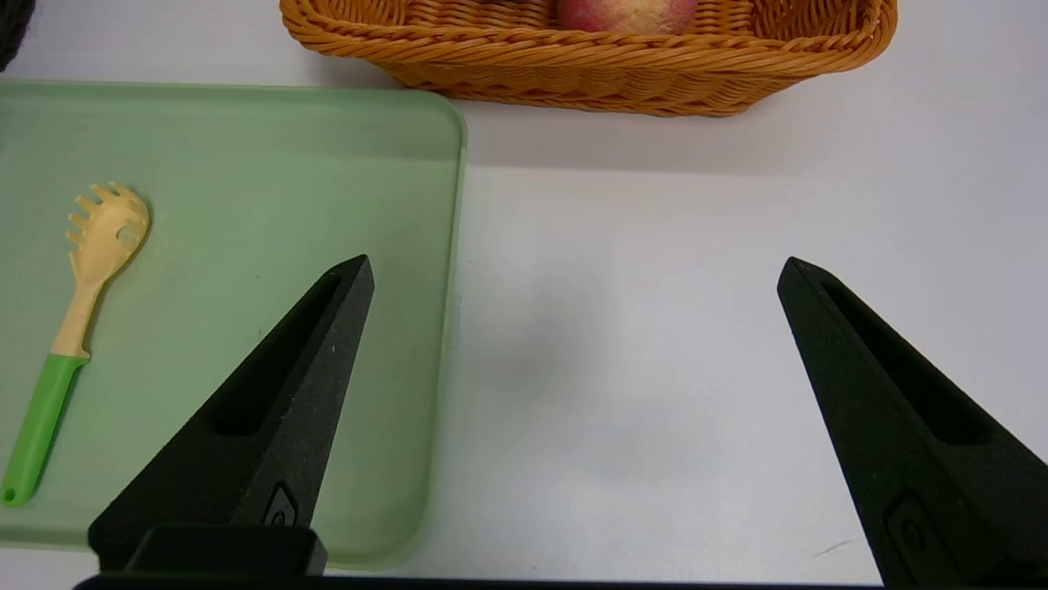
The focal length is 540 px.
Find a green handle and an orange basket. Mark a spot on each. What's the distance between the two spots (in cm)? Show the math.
Green handle: at (27, 461), depth ≈ 26.9 cm
Orange basket: at (478, 50), depth ≈ 25.5 cm
Difference across the image ≈ 30.6 cm
Depth difference = 26.9 - 25.5 = 1.4 cm
Total distance = sqrt(difference across the image^2 + depth difference^2) = sqrt(30.6^2 + 1.4^2) = 30.6 cm
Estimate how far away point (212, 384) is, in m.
0.29
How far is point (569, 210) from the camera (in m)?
0.33
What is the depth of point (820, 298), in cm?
10.9
